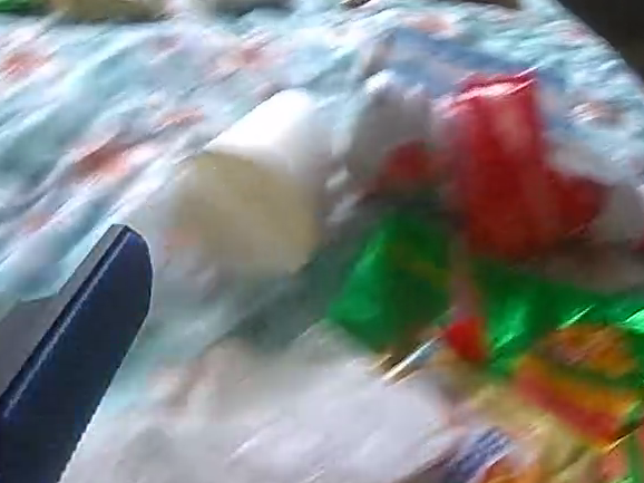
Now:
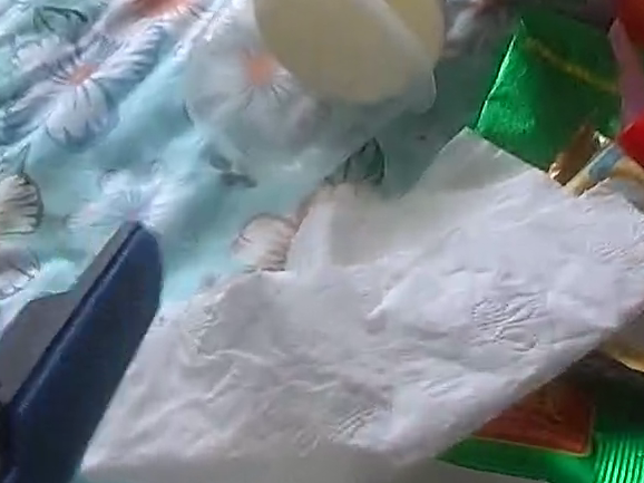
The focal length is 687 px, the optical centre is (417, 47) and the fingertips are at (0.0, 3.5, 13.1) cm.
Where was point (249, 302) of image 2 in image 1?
[153, 442]
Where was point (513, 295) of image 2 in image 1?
[328, 454]
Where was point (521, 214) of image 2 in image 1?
[347, 395]
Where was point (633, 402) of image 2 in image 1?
out of view
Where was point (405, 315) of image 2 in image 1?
[253, 459]
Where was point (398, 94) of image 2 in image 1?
[279, 278]
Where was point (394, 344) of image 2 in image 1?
[245, 477]
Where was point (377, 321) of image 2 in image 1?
[235, 461]
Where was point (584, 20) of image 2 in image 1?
[442, 221]
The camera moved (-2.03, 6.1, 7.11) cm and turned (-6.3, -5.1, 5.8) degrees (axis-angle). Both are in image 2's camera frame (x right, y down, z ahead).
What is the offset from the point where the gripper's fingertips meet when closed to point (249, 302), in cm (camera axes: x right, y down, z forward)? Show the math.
In image 1: (153, 442)
Lens distortion: too large to triangulate
Depth by eye ≈ 14.1 cm
Right of the camera ≈ -3.7 cm
Down from the camera ≈ 5.6 cm
From the fingertips = (right, down, depth) - fingertips = (-3.7, 5.6, 14.1) - (0.0, 3.5, 13.1) = (-3.7, 2.1, 1.0) cm
Would closing now pinch that exact spot? no
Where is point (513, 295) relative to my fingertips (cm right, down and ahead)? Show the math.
In image 1: (328, 454)
Lens distortion: too large to triangulate
Depth by eye ≈ 15.2 cm
Right of the camera ≈ 2.2 cm
Down from the camera ≈ 5.8 cm
From the fingertips = (right, down, depth) - fingertips = (2.2, 5.8, 15.2) - (0.0, 3.5, 13.1) = (2.2, 2.3, 2.1) cm
Would closing now pinch that exact spot? no
